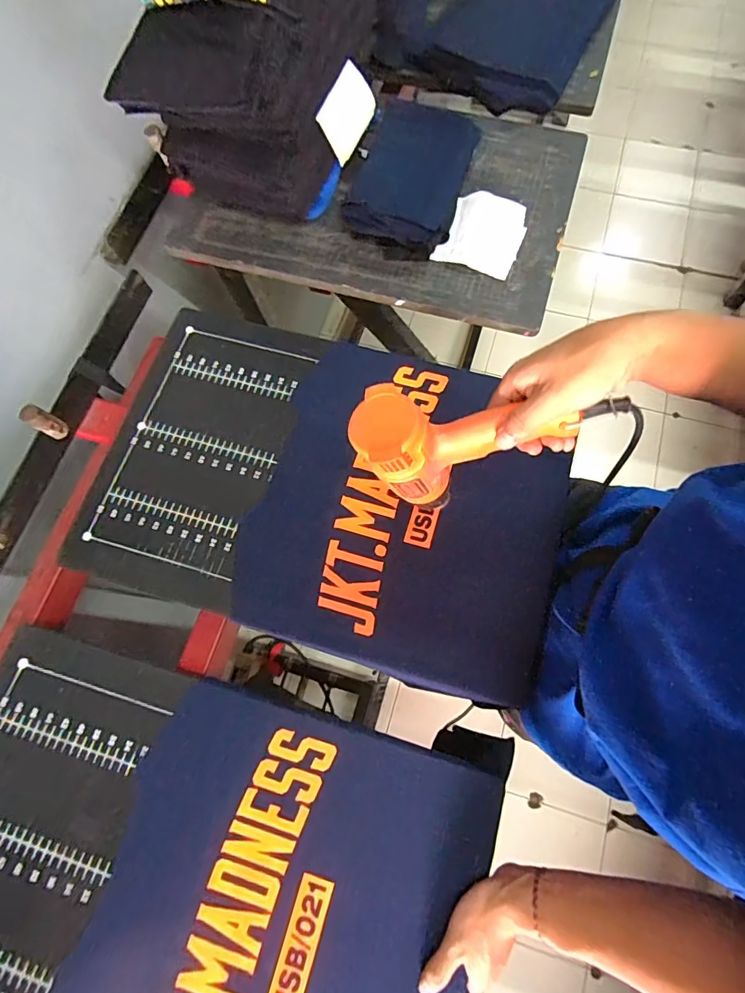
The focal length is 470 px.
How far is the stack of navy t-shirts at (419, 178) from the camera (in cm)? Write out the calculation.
Opposite edges: (433, 107), (388, 246)
Physical size ≈ 23.2 cm
Apparent size = √((433 - 388)² + (246 - 107)²) = 146 px
Distance from the camera = focal length × physical size / apparent size = 470 × 23.2 / 146 = 74.7 cm
